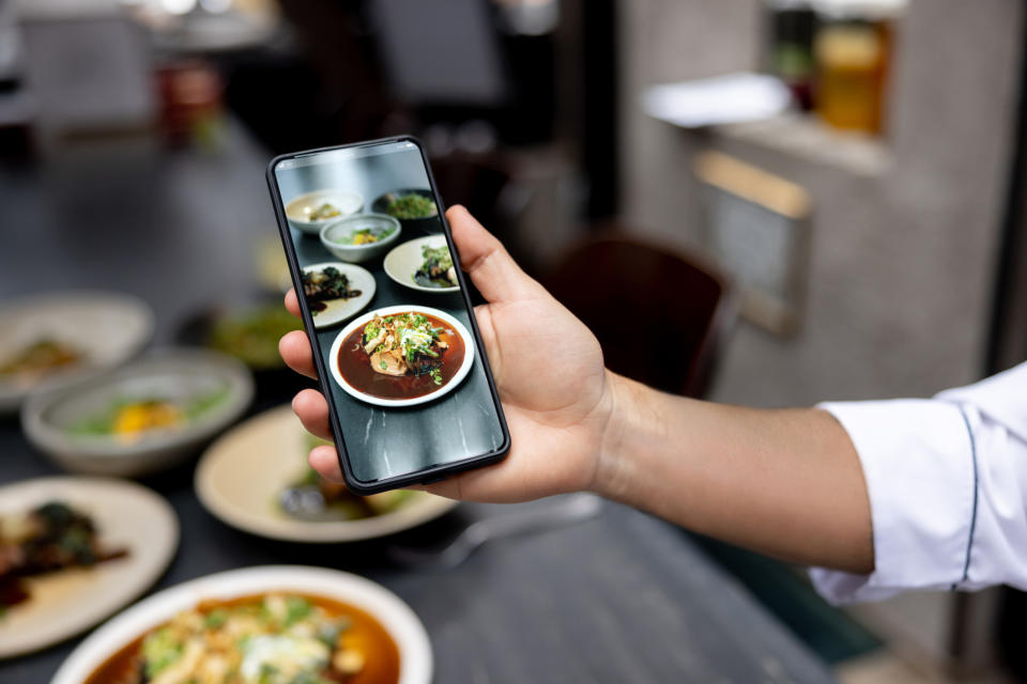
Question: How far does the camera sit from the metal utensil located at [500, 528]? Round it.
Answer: roughly 92 centimeters

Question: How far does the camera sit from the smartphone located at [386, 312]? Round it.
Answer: roughly 69 centimeters

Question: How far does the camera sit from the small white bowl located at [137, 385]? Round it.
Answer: roughly 109 centimeters

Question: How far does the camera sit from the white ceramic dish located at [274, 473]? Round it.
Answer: roughly 98 centimeters

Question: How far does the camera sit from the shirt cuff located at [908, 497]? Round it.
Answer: roughly 76 centimeters

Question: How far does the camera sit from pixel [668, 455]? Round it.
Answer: roughly 76 centimeters

